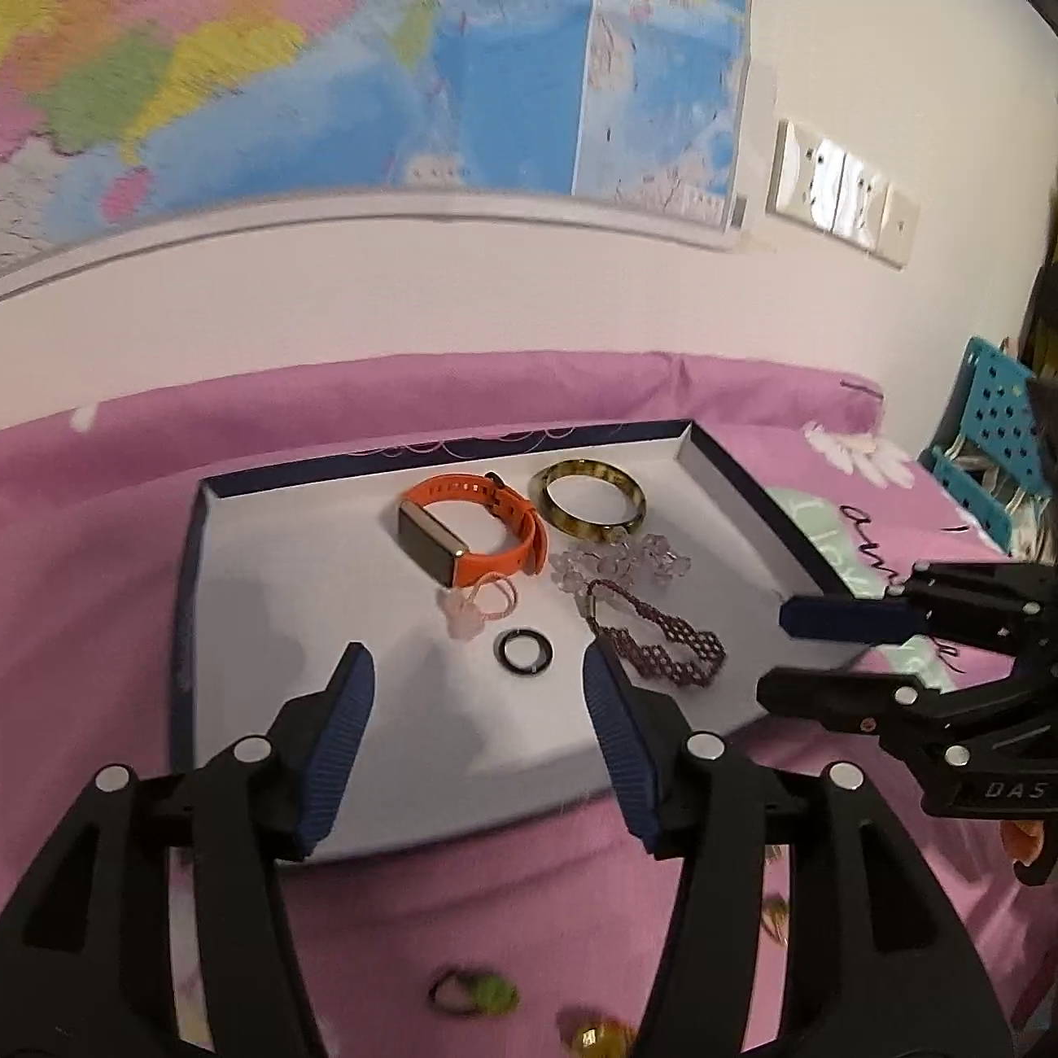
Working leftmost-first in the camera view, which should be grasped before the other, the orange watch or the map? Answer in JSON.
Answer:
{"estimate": "the orange watch"}
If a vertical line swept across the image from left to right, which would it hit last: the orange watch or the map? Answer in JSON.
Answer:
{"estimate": "the map"}
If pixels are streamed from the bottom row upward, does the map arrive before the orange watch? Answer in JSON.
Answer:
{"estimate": "no"}
